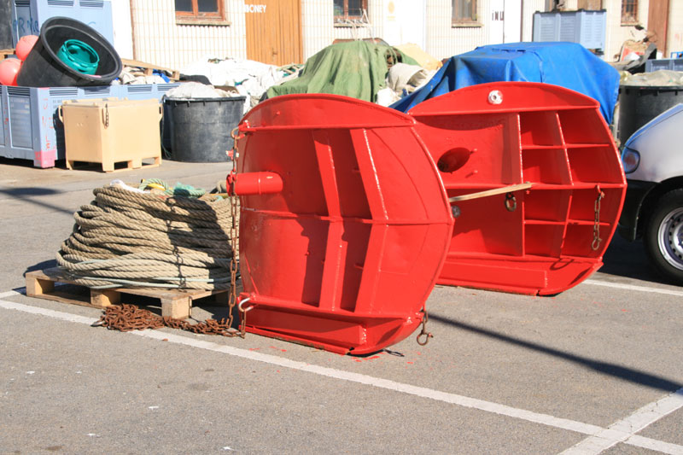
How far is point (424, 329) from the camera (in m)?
4.945
